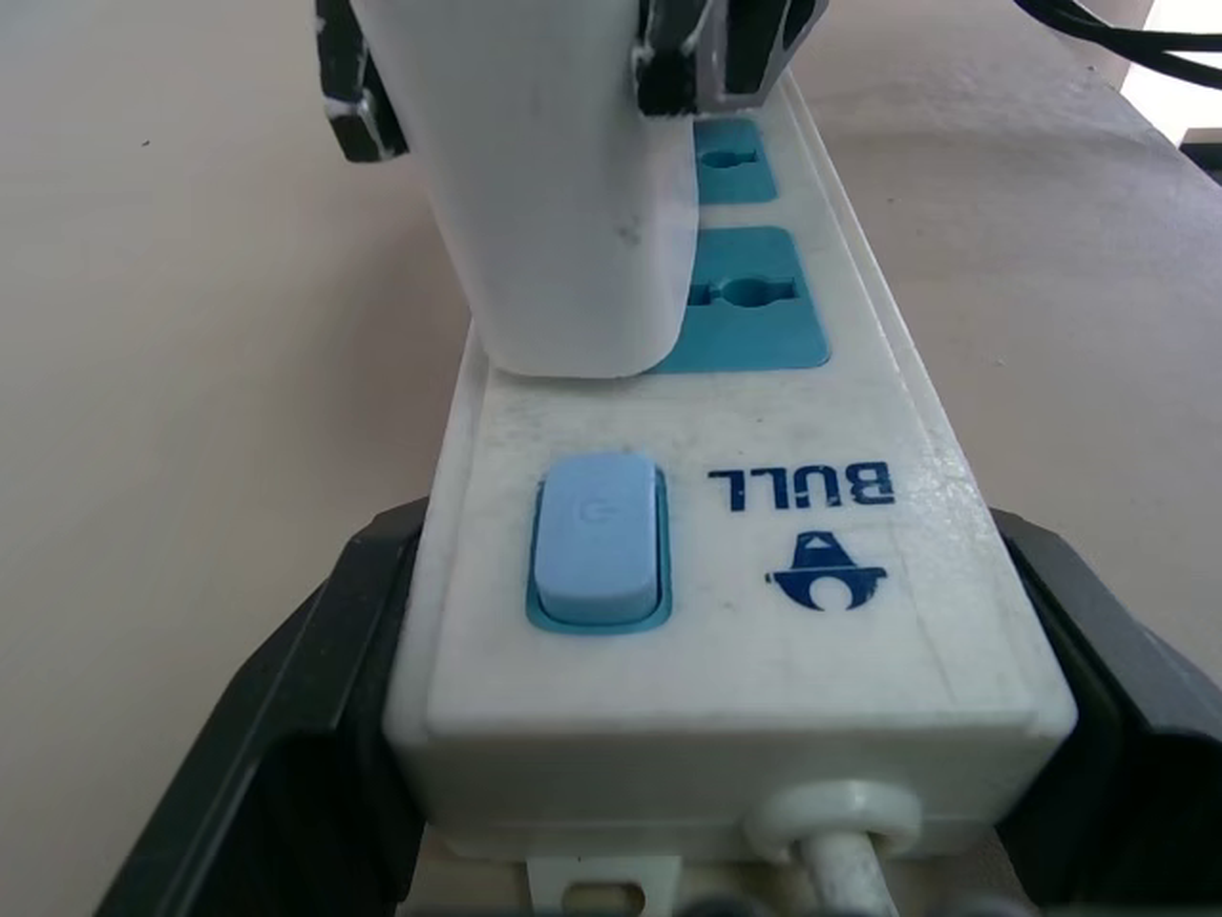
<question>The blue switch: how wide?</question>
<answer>1.2 cm.</answer>
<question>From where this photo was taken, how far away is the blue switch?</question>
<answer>6.9 cm.</answer>
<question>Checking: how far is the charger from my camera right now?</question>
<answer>6.7 cm.</answer>
